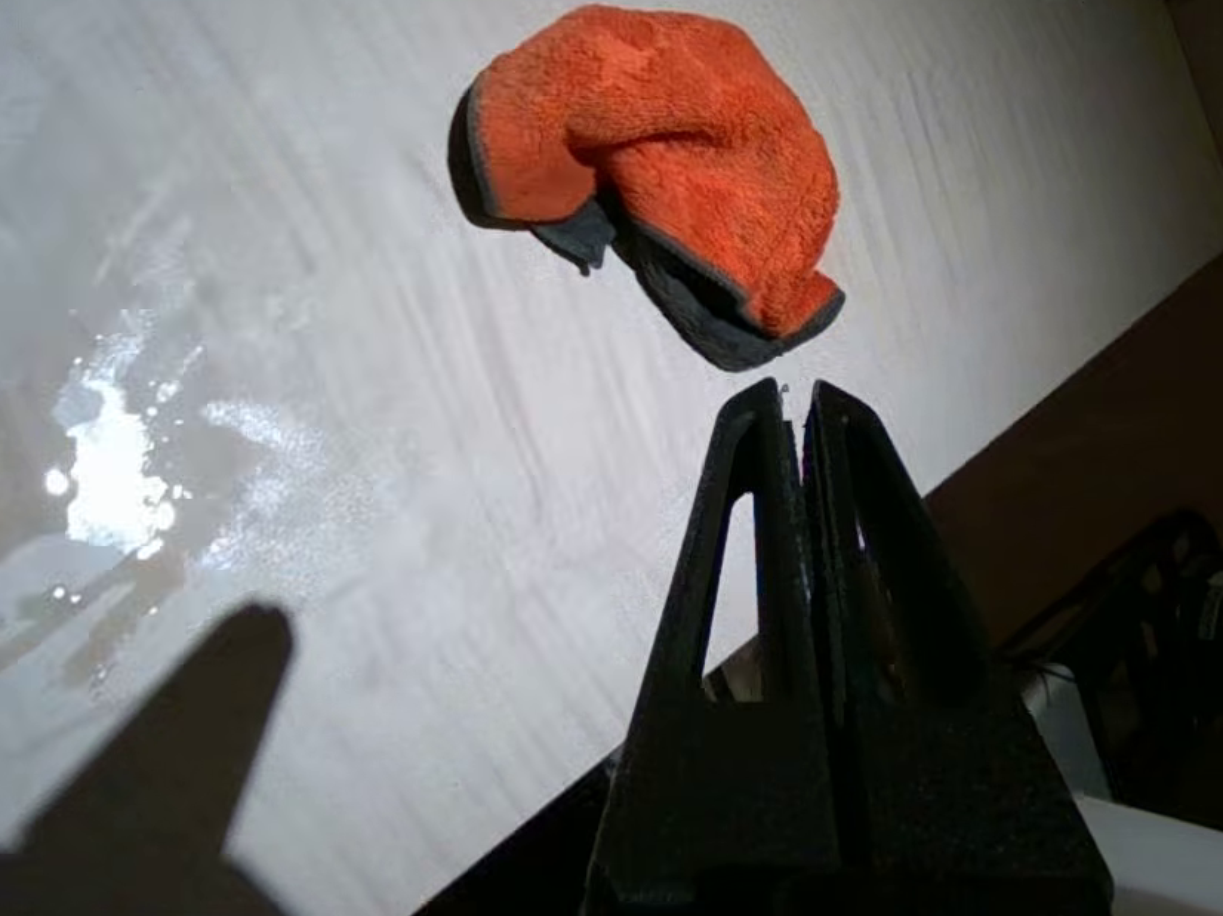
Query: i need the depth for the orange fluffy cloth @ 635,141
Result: Looks like 35.9cm.
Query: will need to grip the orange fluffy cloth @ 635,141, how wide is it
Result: 9.8cm wide.
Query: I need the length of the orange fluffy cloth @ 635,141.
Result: About 14.5cm.
